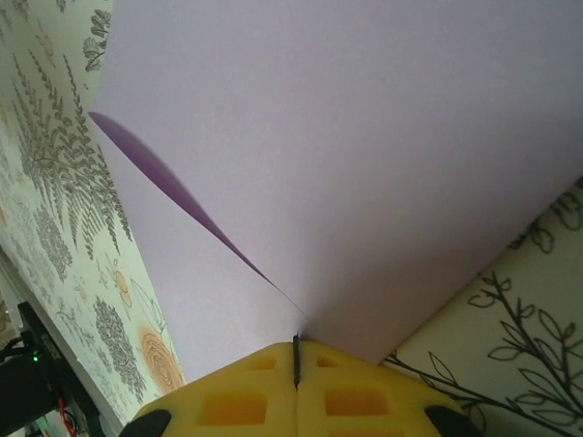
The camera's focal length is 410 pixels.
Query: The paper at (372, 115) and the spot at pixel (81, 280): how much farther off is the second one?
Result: 17.3 cm
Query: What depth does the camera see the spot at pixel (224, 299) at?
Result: 11.0 cm
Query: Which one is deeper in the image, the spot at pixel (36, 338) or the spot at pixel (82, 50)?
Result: The spot at pixel (36, 338)
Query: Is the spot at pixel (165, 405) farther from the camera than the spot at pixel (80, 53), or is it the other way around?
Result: The spot at pixel (80, 53)
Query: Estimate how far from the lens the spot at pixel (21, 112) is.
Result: 21.6 cm
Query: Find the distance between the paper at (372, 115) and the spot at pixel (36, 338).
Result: 46.3 cm
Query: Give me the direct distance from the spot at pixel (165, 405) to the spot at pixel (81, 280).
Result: 19.7 cm
